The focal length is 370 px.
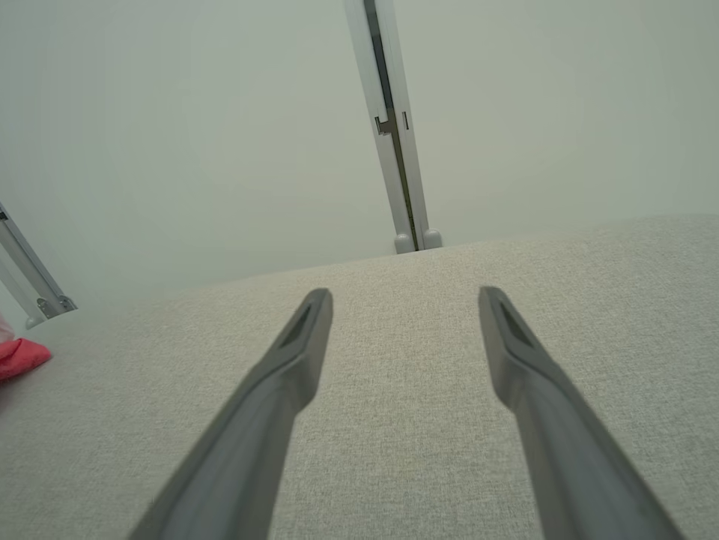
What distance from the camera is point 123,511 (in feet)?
0.850

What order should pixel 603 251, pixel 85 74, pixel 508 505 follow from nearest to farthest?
1. pixel 508 505
2. pixel 603 251
3. pixel 85 74

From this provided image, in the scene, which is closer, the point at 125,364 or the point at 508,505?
the point at 508,505

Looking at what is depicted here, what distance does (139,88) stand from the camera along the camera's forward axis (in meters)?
0.798

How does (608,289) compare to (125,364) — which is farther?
(125,364)

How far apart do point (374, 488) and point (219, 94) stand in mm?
799

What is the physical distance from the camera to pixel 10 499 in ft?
0.970

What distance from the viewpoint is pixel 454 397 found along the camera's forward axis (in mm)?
262

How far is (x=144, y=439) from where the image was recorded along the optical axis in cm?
30.9

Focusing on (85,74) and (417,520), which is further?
(85,74)

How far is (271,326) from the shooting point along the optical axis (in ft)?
1.320

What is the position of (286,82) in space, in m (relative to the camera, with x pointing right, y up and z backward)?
(-0.143, 0.374, -0.747)

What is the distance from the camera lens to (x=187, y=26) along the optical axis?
72.9 cm

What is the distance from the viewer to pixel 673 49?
0.597 meters

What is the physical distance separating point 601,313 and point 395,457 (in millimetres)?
207

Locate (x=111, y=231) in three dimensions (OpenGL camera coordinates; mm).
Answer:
(-620, 97, -977)

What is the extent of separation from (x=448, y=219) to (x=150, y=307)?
0.593m

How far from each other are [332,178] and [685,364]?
0.709m

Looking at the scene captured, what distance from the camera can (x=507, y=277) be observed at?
0.375 meters

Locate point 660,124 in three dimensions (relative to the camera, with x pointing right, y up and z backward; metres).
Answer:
(0.583, 0.284, -0.656)

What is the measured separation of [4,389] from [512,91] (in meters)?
0.878

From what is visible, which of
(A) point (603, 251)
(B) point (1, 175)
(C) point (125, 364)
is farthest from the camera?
(B) point (1, 175)

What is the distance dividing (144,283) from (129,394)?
771 millimetres
